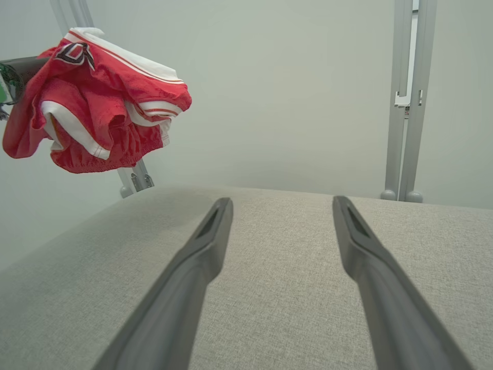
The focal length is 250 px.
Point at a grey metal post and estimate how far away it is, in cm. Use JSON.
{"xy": [78, 14], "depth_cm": 80.2}
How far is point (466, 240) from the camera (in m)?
0.316
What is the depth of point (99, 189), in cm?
90.6
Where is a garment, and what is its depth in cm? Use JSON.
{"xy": [103, 99], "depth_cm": 32.6}
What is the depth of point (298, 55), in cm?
65.7
